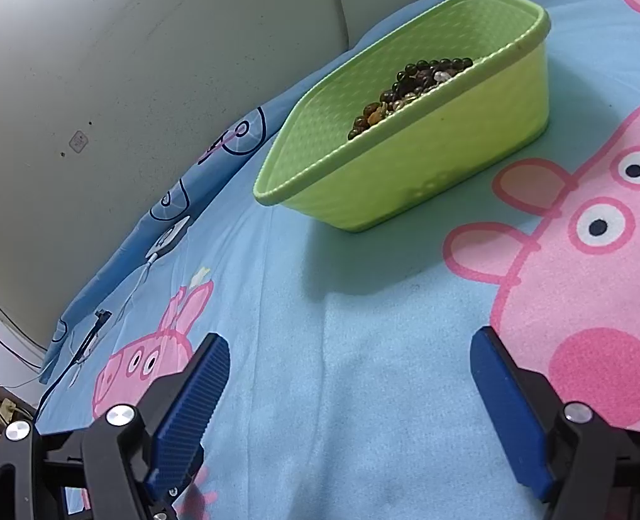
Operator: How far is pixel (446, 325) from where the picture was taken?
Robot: About 0.132 m
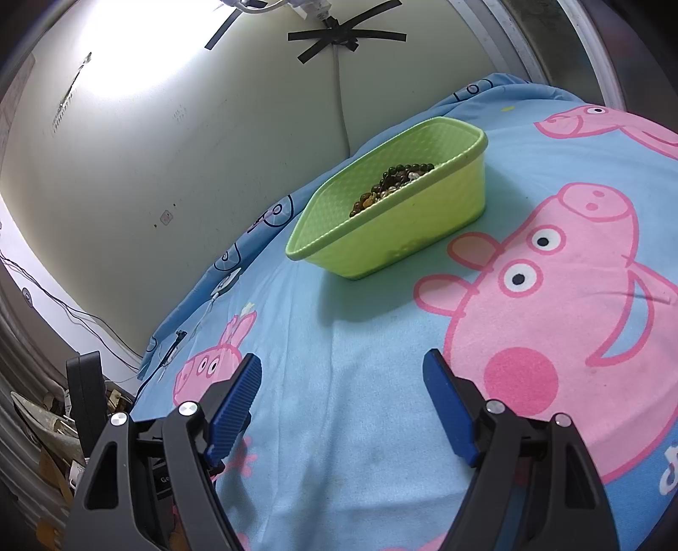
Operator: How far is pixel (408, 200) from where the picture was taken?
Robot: About 0.143 m
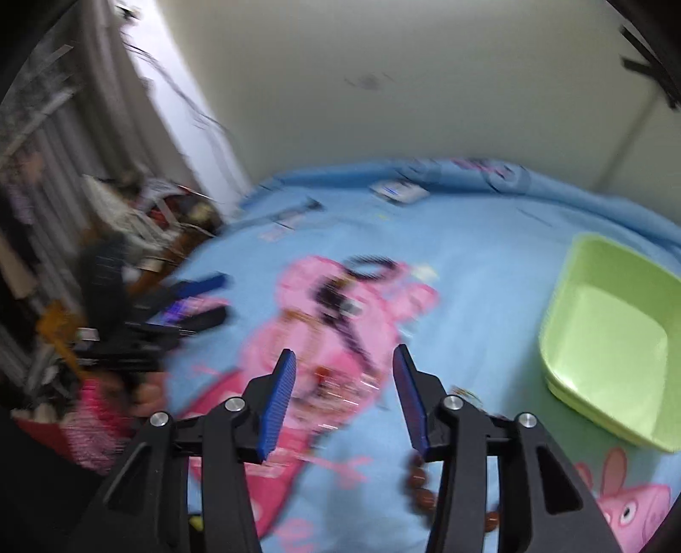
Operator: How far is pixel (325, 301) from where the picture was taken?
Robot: About 0.308 m
